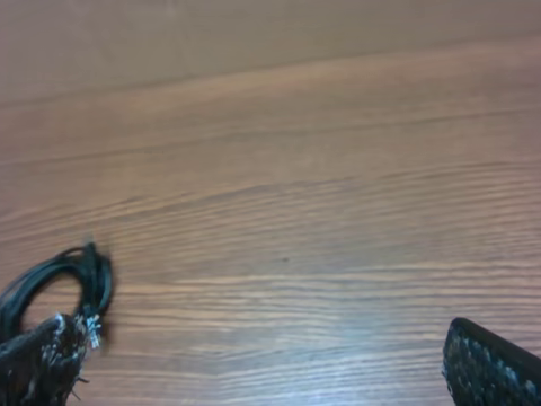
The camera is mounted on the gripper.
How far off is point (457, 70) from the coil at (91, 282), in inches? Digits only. 21.6
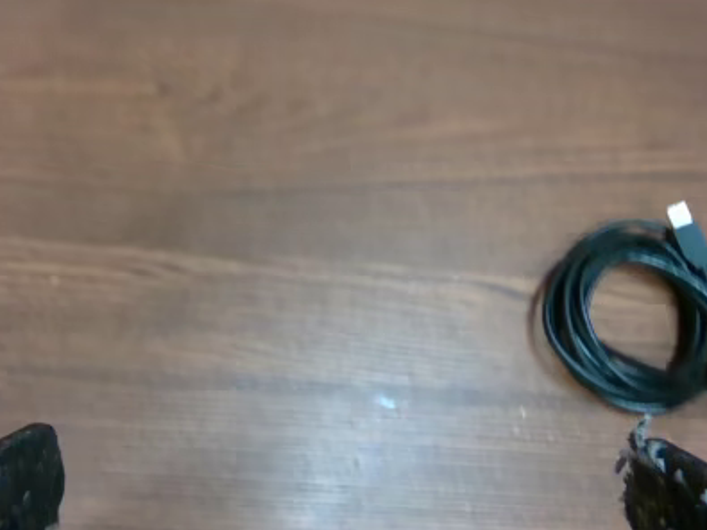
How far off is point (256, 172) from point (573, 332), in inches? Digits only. 8.5
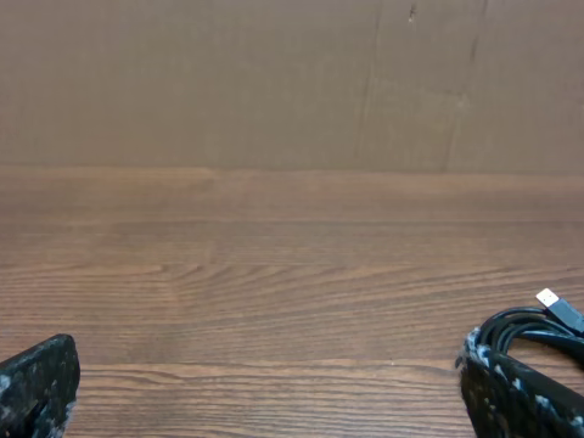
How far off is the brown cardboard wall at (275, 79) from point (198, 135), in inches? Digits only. 5.6
